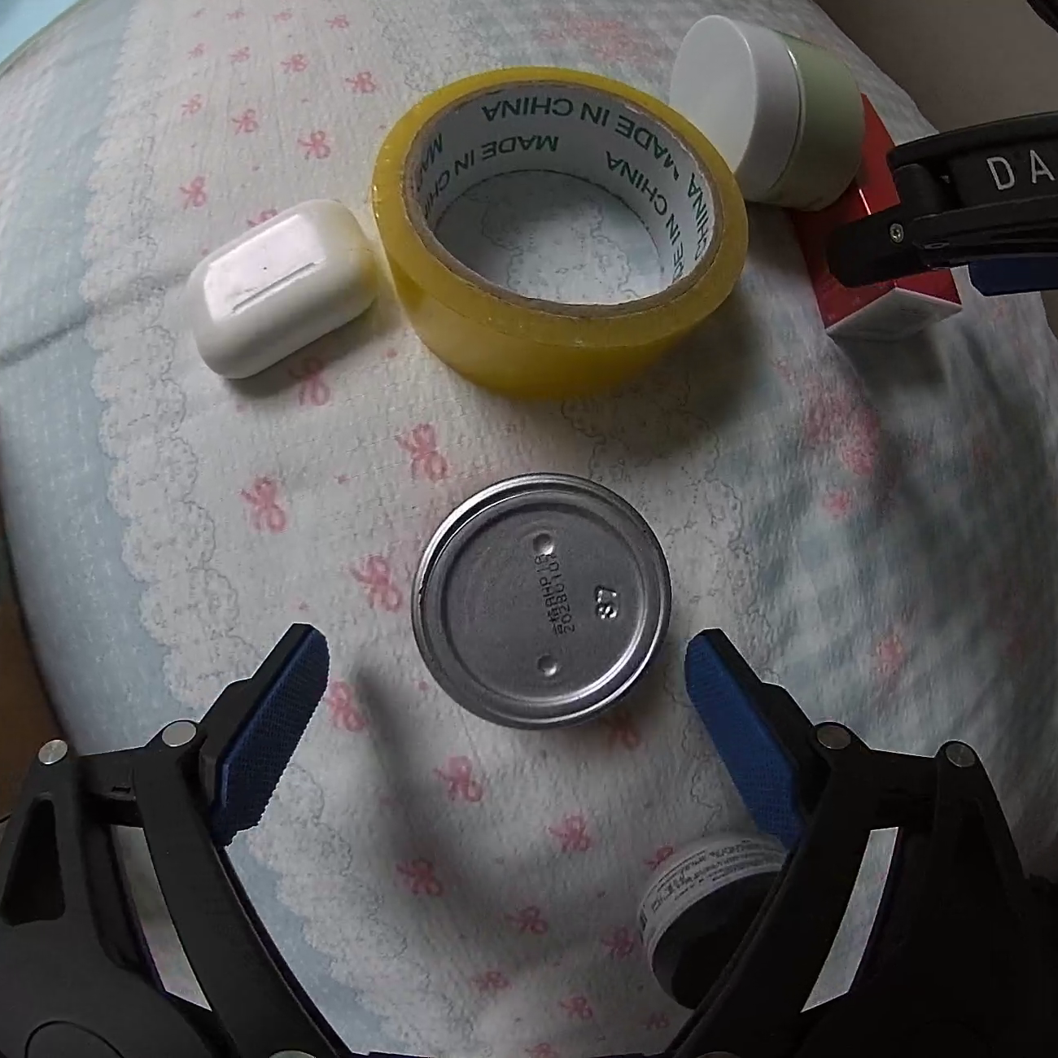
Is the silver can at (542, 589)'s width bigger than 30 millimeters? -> yes
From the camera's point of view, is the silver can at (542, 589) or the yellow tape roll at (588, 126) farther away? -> yellow tape roll
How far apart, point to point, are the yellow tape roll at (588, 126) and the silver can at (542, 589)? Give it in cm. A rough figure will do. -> 13
